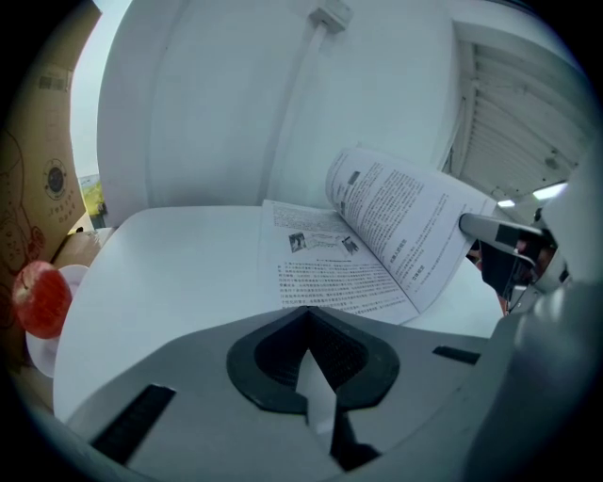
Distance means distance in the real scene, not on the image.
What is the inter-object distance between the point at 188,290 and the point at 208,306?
2.5 centimetres

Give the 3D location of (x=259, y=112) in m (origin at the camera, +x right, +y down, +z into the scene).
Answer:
(-0.090, -0.257, 0.223)

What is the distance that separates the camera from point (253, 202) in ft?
1.135

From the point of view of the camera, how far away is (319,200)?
0.473 m

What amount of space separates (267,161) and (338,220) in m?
0.213

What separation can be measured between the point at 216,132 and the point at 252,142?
0.249 feet

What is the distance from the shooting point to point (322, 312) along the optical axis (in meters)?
0.097

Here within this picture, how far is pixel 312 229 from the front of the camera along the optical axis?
23.9cm

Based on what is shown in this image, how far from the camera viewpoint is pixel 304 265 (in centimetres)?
17.7

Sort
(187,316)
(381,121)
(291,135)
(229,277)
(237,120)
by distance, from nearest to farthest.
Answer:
1. (187,316)
2. (229,277)
3. (237,120)
4. (291,135)
5. (381,121)

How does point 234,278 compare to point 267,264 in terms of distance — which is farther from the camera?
point 267,264

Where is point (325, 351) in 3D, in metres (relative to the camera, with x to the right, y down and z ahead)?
(0.014, 0.075, 0.080)

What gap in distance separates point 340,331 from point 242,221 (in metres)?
0.196

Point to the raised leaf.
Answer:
(405, 227)

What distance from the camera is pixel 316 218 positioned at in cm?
27.0

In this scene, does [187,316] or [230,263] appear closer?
[187,316]

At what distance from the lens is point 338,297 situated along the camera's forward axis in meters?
0.153

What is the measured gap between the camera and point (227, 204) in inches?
12.17
